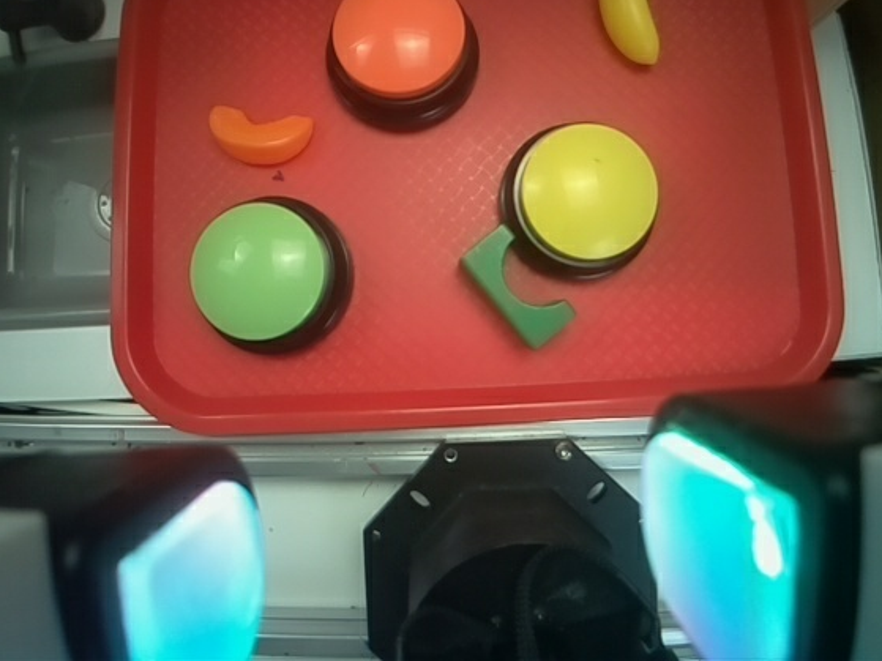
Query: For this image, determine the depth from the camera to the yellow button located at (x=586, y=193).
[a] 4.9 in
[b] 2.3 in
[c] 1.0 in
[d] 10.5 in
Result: d
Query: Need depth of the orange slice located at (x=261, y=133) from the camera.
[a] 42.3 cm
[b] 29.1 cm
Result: b
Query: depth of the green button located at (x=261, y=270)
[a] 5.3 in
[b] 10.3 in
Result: b
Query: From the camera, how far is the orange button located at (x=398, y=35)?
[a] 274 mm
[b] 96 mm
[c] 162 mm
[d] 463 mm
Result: a
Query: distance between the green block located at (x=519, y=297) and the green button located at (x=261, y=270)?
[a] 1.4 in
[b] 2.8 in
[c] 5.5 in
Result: c
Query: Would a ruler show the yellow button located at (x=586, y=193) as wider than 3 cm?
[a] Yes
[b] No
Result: a
